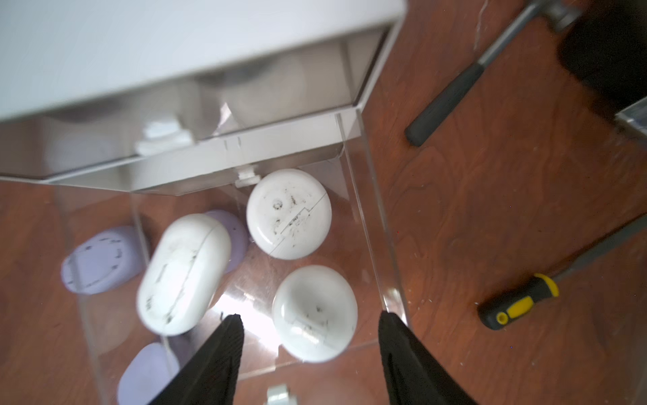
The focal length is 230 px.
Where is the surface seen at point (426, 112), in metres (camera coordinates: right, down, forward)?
(0.093, -0.066, 0.187)

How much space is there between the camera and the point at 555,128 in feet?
0.636

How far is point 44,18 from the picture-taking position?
0.180 ft

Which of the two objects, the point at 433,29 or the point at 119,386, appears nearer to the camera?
the point at 119,386

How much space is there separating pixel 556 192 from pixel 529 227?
3.6 centimetres

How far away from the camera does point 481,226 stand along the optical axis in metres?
0.192

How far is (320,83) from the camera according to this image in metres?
0.077

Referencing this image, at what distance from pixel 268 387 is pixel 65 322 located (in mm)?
180

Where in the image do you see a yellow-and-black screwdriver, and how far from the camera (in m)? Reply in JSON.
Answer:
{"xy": [518, 301], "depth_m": 0.176}

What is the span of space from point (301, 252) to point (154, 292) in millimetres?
81

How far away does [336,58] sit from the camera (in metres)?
0.065

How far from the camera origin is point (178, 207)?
19.5 cm

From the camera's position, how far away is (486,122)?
0.195 metres

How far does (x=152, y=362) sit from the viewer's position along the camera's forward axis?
16.8 cm

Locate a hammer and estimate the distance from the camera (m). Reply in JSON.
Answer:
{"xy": [451, 94], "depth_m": 0.186}

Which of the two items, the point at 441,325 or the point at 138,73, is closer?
the point at 138,73

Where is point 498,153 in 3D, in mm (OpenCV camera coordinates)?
(159, -36, 194)

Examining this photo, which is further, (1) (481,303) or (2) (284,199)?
(1) (481,303)

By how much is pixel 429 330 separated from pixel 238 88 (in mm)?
215
